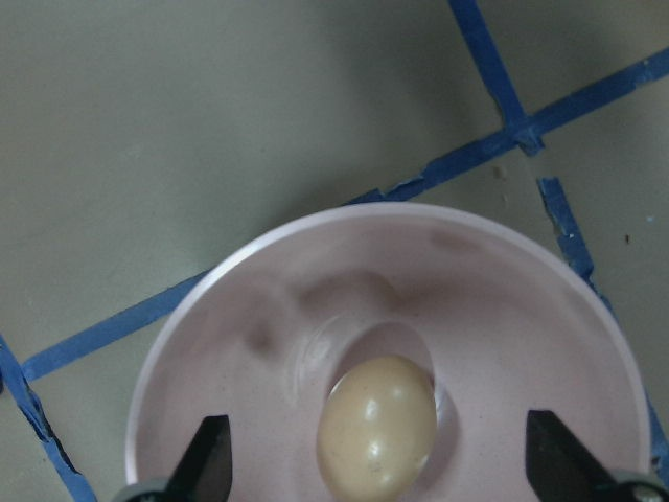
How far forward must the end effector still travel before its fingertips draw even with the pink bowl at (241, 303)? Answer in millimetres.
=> 7
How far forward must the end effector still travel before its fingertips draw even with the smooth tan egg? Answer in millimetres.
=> 9
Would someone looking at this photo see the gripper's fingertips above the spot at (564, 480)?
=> yes
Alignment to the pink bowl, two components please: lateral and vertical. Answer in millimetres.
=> 45 to the left; 40 up
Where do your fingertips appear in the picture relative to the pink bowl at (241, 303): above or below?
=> below
